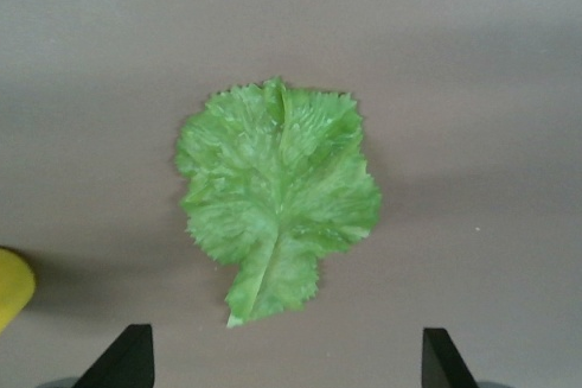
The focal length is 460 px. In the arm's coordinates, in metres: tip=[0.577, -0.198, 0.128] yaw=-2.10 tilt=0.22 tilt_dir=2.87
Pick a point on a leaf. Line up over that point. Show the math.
Leaf: pixel (283, 195)
Going straight down, the gripper lands at: (290, 206)
Gap right in the picture ≈ -0.003 m
Gap up in the picture ≈ 0.007 m
Picture right, in the arm's axes = (cos(yaw), sin(yaw)) = (cos(-2.10), sin(-2.10)) = (-0.505, -0.863)
Picture up, in the arm's axes = (-sin(yaw), cos(yaw)) = (0.863, -0.505)
Move = gap right × picture right + gap up × picture up = -0.003 × (-0.505, -0.863) + 0.007 × (0.863, -0.505) = (0.008, -0.001) m
Goal = tip + move = (0.577, -0.198) + (0.008, -0.001) = (0.585, -0.199) m
Length of the move = √(0.008² + (-0.001)²) = 0.008 m
Lined up already (within 0.02 m)? 0.008 < 0.02, so yes
